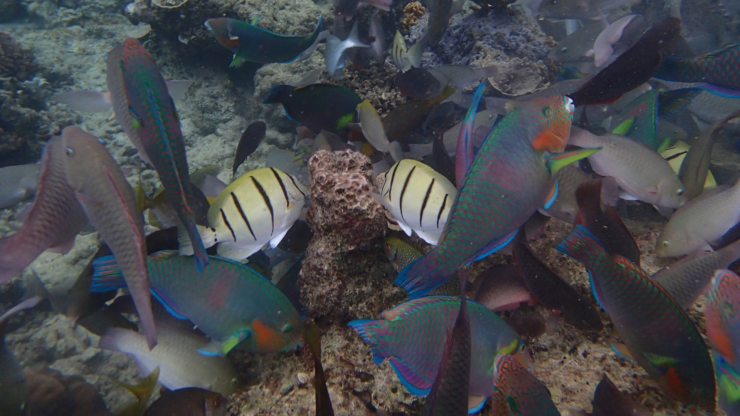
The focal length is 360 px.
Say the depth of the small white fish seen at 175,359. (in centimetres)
about 49.6 centimetres
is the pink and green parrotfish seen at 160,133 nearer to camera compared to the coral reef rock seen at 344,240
yes
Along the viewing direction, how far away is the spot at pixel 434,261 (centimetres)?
about 32.3 centimetres
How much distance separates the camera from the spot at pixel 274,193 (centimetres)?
about 46.7 centimetres
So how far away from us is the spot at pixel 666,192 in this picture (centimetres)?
about 52.6 centimetres
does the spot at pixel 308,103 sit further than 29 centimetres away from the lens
yes
